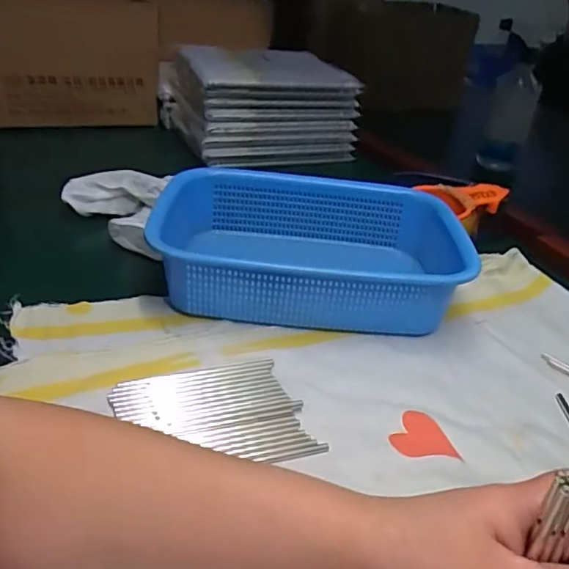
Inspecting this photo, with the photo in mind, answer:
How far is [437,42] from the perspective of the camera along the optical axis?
1.000 m

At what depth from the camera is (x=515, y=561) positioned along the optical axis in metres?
0.228

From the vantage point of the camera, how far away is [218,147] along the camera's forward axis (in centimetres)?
80.4

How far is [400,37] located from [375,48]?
49 millimetres

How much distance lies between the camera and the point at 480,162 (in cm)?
91.3

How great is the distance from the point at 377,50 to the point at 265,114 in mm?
343

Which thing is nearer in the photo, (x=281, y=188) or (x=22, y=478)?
(x=22, y=478)

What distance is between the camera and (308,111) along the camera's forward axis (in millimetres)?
835

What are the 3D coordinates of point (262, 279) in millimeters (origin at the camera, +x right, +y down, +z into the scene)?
(-18, -4, 457)

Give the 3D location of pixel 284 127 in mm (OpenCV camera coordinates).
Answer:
(-1, -234, 832)

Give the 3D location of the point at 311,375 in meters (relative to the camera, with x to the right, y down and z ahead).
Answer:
(0.021, 0.072, 0.442)

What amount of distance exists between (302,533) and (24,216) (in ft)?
1.707

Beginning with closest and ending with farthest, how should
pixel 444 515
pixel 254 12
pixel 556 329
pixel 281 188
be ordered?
pixel 444 515 → pixel 556 329 → pixel 281 188 → pixel 254 12

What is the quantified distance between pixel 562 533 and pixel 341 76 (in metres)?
0.748

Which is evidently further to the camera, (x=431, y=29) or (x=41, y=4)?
(x=431, y=29)

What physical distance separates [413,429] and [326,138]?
1.858ft

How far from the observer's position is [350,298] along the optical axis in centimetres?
46.7

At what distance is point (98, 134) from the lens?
91.6 centimetres

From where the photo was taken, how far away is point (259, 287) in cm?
46.3

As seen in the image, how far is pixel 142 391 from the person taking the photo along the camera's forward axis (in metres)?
0.405

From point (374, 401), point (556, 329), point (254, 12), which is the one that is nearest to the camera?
point (374, 401)

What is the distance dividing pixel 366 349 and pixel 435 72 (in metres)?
0.732

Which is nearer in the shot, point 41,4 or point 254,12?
point 41,4
